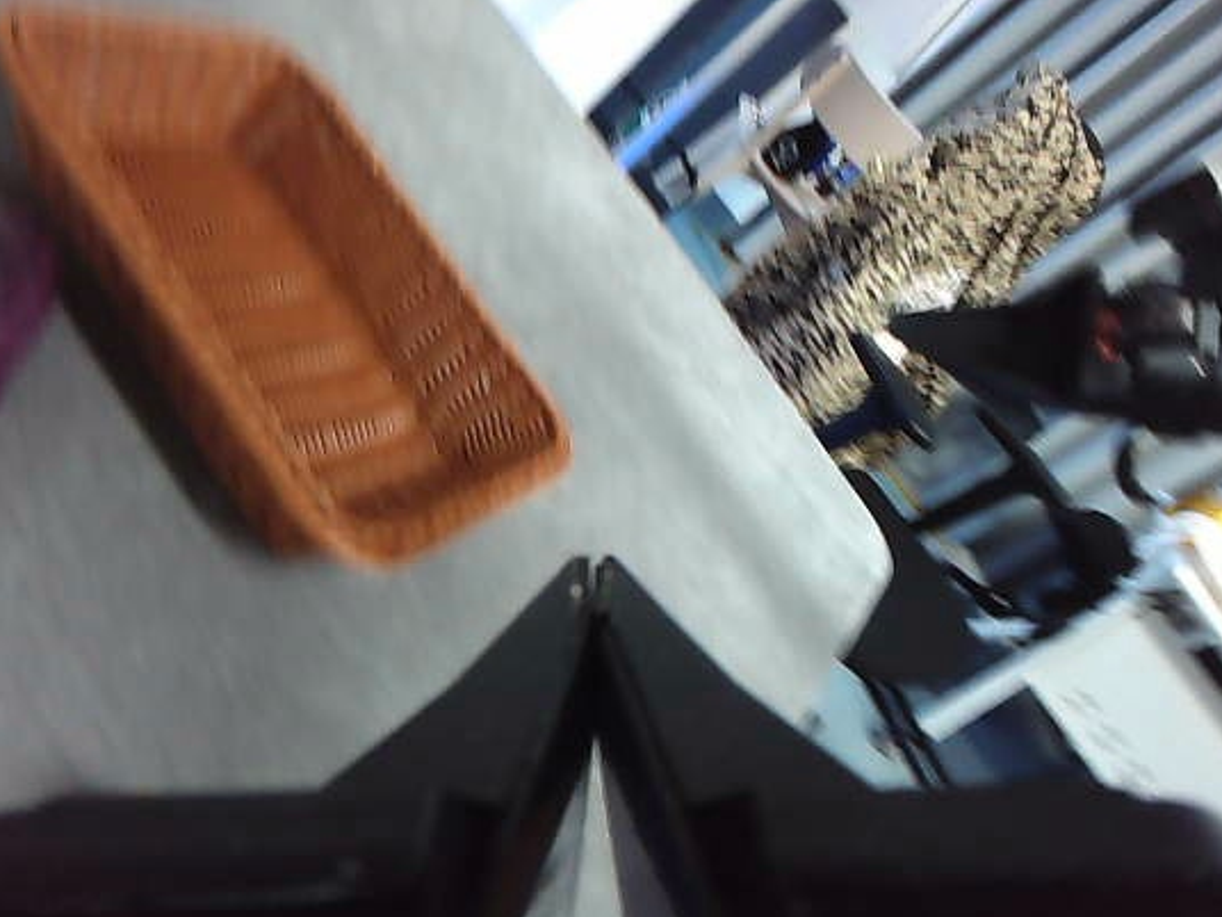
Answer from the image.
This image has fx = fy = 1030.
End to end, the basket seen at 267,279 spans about 27.9 cm.
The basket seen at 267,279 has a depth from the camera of 53.1 cm.
